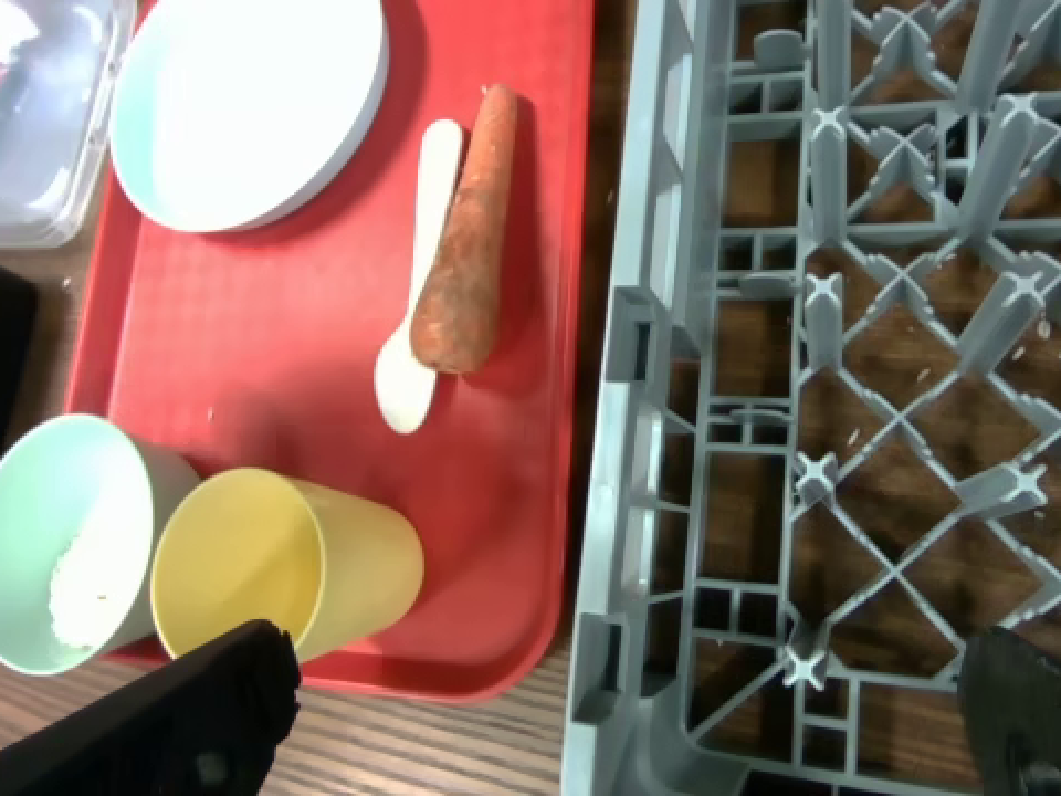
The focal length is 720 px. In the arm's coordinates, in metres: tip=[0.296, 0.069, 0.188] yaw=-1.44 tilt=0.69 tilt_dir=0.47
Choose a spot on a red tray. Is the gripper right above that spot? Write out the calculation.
Red tray: pixel (547, 443)
Spot straight below the gripper: (752, 592)
Offset right in the image ≈ -0.090 m
Offset up in the image ≈ 0.061 m
Image right, in the arm's axes = (cos(yaw), sin(yaw)) = (cos(-1.44), sin(-1.44)) = (0.130, -0.991)
Image up, in the arm's axes = (-sin(yaw), cos(yaw)) = (0.991, 0.130)
Move = offset right · image right + offset up · image up = -0.090 · (0.130, -0.991) + 0.061 · (0.991, 0.130) = (0.049, 0.097) m
New position = tip + move = (0.296, 0.069) + (0.049, 0.097) = (0.345, 0.166) m
Length of the move = √(0.049² + 0.097²) = 0.109 m
Lined up (within 0.02 m)? 0.109 ≥ 0.02, so no
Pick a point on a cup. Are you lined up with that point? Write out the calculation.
Cup: pixel (277, 562)
Spot straight below the gripper: (752, 592)
Offset right in the image ≈ -0.196 m
Offset up in the image ≈ 0.009 m
Image right, in the arm's axes = (cos(yaw), sin(yaw)) = (cos(-1.44), sin(-1.44)) = (0.130, -0.991)
Image up, in the arm's axes = (-sin(yaw), cos(yaw)) = (0.991, 0.130)
Move = offset right · image right + offset up · image up = -0.196 · (0.130, -0.991) + 0.009 · (0.991, 0.130) = (-0.017, 0.195) m
New position = tip + move = (0.296, 0.069) + (-0.017, 0.195) = (0.279, 0.264) m
Length of the move = √((-0.017)² + 0.195²) = 0.196 m
Lined up (within 0.02 m)? 0.196 ≥ 0.02, so no
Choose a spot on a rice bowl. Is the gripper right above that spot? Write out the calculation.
Rice bowl: pixel (56, 542)
Spot straight below the gripper: (752, 592)
Offset right in the image ≈ -0.351 m
Offset up in the image ≈ 0.015 m
Image right, in the arm's axes = (cos(yaw), sin(yaw)) = (cos(-1.44), sin(-1.44)) = (0.130, -0.991)
Image up, in the arm's axes = (-sin(yaw), cos(yaw)) = (0.991, 0.130)
Move = offset right · image right + offset up · image up = -0.351 · (0.130, -0.991) + 0.015 · (0.991, 0.130) = (-0.031, 0.350) m
New position = tip + move = (0.296, 0.069) + (-0.031, 0.350) = (0.265, 0.419) m
Length of the move = √((-0.031)² + 0.350²) = 0.351 m
Lined up (within 0.02 m)? 0.351 ≥ 0.02, so no
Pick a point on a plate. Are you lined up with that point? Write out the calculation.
Plate: pixel (250, 100)
Spot straight below the gripper: (752, 592)
Offset right in the image ≈ -0.280 m
Offset up in the image ≈ 0.265 m
Image right, in the arm's axes = (cos(yaw), sin(yaw)) = (cos(-1.44), sin(-1.44)) = (0.130, -0.991)
Image up, in the arm's axes = (-sin(yaw), cos(yaw)) = (0.991, 0.130)
Move = offset right · image right + offset up · image up = -0.280 · (0.130, -0.991) + 0.265 · (0.991, 0.130) = (0.226, 0.312) m
New position = tip + move = (0.296, 0.069) + (0.226, 0.312) = (0.522, 0.381) m
Length of the move = √(0.226² + 0.312²) = 0.385 m
Lined up (within 0.02 m)? 0.385 ≥ 0.02, so no
